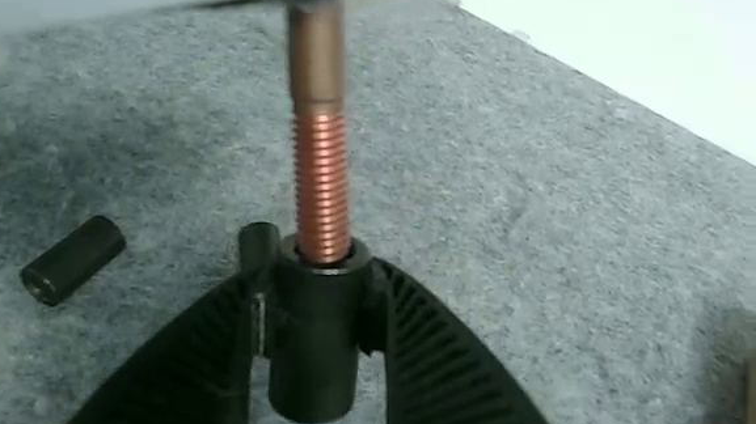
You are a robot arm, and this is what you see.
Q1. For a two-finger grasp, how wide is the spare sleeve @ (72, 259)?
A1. About 1.8 centimetres

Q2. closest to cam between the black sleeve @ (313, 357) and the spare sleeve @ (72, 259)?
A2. The black sleeve

